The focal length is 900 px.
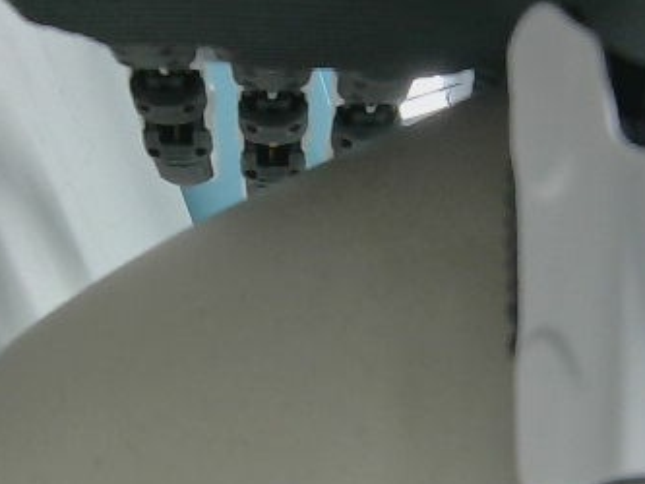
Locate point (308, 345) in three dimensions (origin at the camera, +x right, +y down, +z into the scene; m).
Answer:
(-0.002, 0.013, 0.111)

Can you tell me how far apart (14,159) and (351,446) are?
19.3 cm

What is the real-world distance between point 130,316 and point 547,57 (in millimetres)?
73

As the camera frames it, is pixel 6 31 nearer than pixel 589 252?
No

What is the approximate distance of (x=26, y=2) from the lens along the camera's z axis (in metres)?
0.087

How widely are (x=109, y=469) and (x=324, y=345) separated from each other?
0.037 m

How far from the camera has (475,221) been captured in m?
0.107

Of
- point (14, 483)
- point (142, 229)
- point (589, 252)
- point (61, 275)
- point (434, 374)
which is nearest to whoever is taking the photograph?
point (589, 252)

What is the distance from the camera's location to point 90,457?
0.407 ft

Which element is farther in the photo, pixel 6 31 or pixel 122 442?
pixel 6 31

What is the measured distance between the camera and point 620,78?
0.076m

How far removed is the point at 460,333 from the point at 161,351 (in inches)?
1.65

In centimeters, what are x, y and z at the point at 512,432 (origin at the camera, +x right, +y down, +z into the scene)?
(2.2, 2.2, 10.3)

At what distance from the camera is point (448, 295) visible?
0.348ft

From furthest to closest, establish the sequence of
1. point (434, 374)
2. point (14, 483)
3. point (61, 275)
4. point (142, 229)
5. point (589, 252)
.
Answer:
1. point (142, 229)
2. point (61, 275)
3. point (14, 483)
4. point (434, 374)
5. point (589, 252)

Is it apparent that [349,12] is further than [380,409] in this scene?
No

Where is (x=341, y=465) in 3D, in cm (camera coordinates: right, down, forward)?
(0.2, 2.8, 10.9)

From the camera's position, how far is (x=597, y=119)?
7.6 centimetres

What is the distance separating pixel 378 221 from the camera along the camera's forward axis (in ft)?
0.370

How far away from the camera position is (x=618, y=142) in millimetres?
75

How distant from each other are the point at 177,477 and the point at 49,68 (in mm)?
240

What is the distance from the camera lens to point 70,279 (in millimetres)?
282
